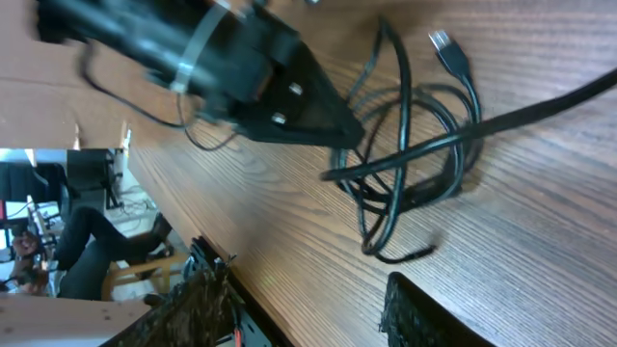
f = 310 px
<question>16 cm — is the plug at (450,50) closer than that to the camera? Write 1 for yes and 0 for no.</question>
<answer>0</answer>
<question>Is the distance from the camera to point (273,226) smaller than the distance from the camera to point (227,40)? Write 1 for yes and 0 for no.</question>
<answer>0</answer>
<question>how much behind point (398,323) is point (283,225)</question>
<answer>around 34 cm</answer>
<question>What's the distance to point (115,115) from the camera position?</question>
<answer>around 77 cm</answer>
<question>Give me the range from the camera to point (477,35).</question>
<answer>around 24 cm</answer>
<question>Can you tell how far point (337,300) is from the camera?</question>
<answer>around 36 cm</answer>
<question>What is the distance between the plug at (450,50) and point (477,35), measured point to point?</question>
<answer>around 2 cm</answer>
